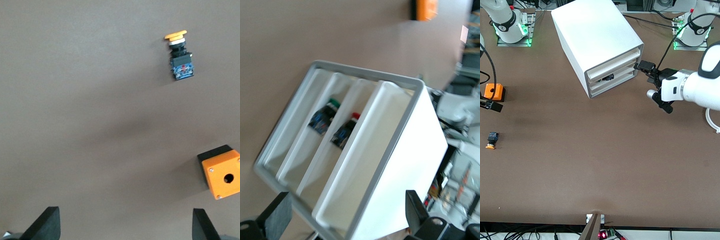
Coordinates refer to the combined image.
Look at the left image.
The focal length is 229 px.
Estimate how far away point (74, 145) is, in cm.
45.7
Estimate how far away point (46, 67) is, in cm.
40.7
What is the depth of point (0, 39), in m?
0.39
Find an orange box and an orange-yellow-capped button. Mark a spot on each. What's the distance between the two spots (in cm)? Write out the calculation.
Orange box: pixel (224, 174), depth: about 44.2 cm
Orange-yellow-capped button: pixel (179, 57), depth: about 39.8 cm
Difference across the image: about 23.5 cm
Depth difference = 44.2 - 39.8 = 4.4 cm
Total distance = sqrt(difference across the image^2 + depth difference^2) = sqrt(23.5^2 + 4.4^2) = 23.9 cm
